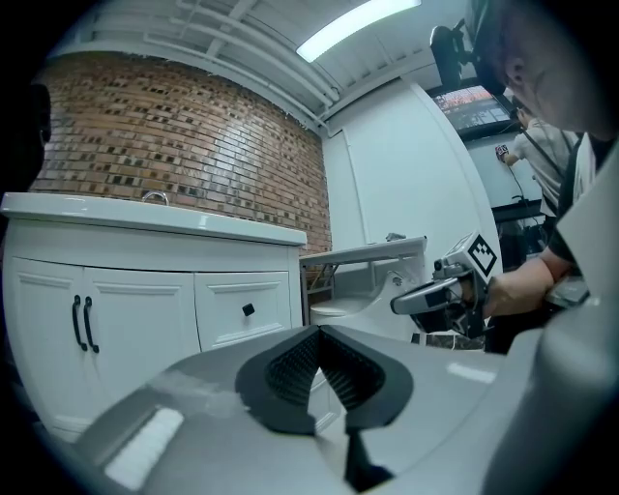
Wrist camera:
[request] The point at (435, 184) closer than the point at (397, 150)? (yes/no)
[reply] Yes
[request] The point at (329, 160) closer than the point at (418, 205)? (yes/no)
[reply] No
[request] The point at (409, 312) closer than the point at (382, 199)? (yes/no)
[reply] Yes
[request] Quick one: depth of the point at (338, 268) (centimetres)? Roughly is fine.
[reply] Looks like 138 centimeters.
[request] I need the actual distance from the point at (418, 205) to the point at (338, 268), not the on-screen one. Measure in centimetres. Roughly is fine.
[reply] It's about 89 centimeters.
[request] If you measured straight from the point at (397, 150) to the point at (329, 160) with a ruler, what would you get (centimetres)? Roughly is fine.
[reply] Approximately 79 centimeters.
